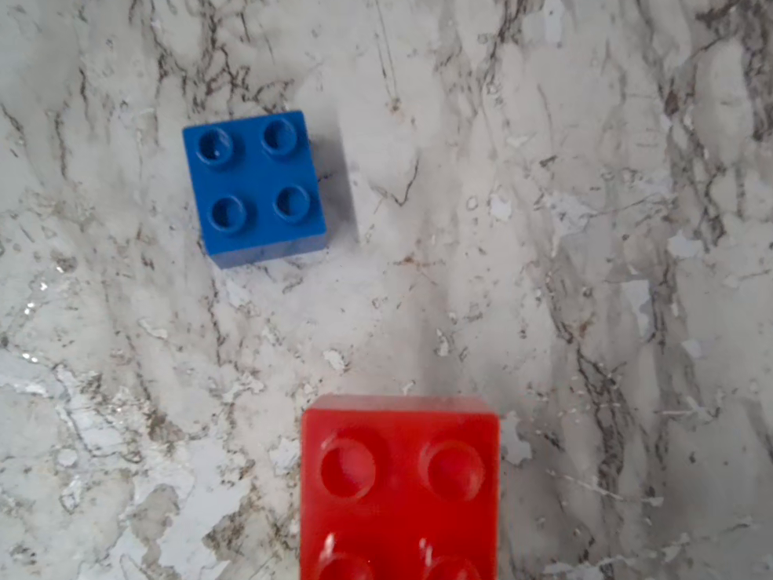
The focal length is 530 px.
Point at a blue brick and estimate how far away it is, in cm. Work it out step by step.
Position in the image: (253, 175)
Opposite edges: (196, 200), (316, 176)
Size in pixels = √((316 - 196)² + (200 - 176)²) = 122 px
Physical size ≈ 3.1 cm
Distance from the camera = focal length · physical size / size in pixels = 530 · 3.1 / 122 = 13.5 cm
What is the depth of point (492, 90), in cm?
16.6
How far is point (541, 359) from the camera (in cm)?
16.4
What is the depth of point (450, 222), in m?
0.16
